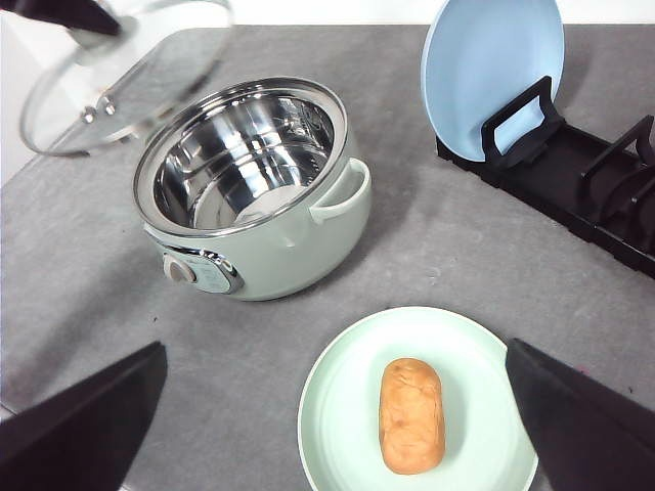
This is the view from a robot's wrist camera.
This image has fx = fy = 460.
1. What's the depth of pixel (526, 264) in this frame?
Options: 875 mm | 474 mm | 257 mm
474 mm
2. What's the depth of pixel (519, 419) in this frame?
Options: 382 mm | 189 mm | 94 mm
382 mm
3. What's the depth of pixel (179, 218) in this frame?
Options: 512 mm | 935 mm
512 mm
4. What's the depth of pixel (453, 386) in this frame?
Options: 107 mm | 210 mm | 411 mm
411 mm
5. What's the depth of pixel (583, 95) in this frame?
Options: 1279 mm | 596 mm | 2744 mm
596 mm
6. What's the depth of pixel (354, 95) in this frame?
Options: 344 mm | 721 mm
721 mm
